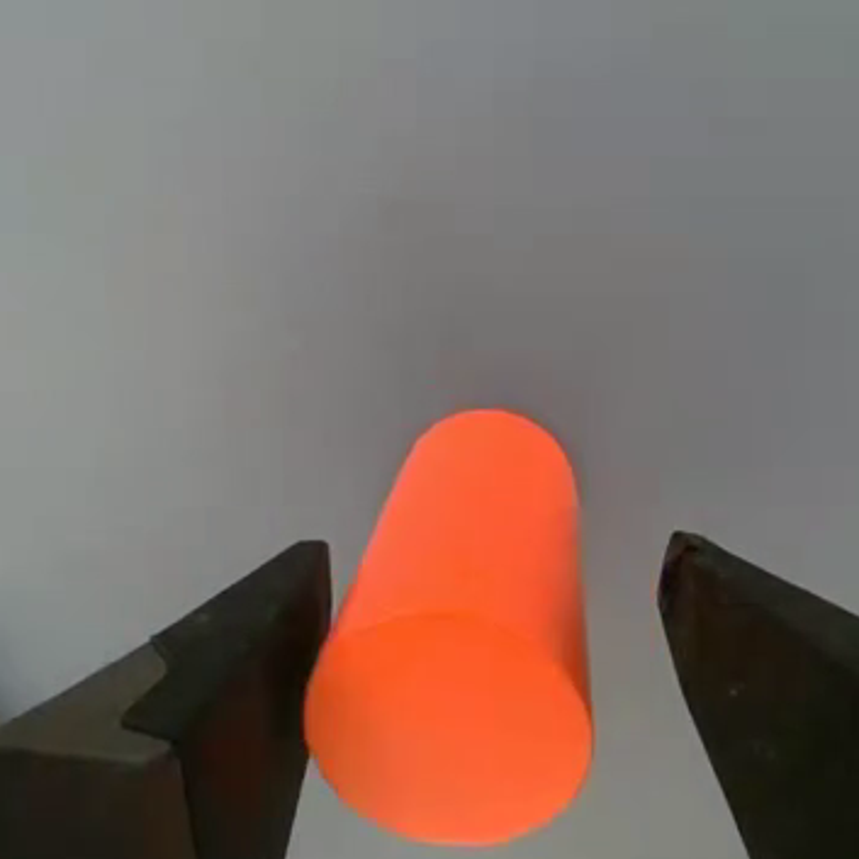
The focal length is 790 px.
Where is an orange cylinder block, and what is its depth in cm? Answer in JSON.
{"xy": [453, 607], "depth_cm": 8.1}
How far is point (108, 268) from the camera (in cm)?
14.7
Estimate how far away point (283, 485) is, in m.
0.157
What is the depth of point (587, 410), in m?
0.143
